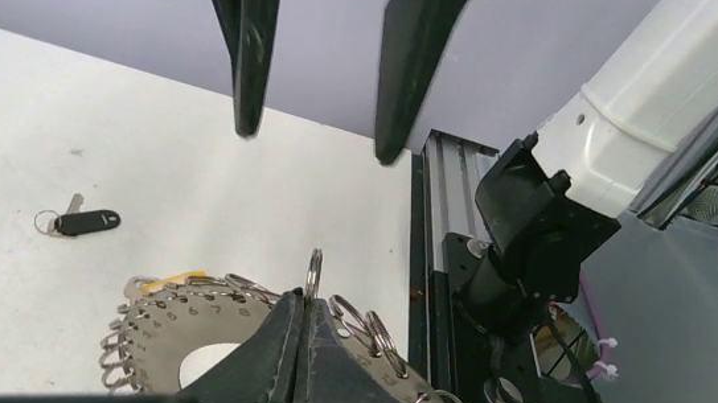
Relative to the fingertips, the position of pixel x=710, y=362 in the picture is lower.
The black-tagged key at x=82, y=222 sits 31.2 centimetres from the gripper's fingertips.
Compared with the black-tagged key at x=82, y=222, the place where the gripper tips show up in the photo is lower.
